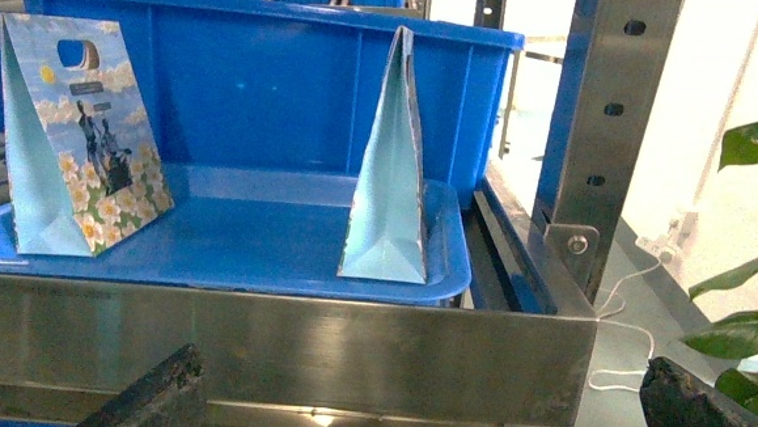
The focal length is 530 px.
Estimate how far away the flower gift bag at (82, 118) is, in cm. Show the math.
Real size ≈ 16.6 cm
Edge pixels: (70, 18), (98, 252)
Size in pixels = sqrt((98 - 70)^2 + (252 - 18)^2) = 236 px
Depth = focal length * real size / size in pixels = 530 * 16.6 / 236 = 37.3 cm
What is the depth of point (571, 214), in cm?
39.5
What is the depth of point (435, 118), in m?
0.499
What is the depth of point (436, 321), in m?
0.274
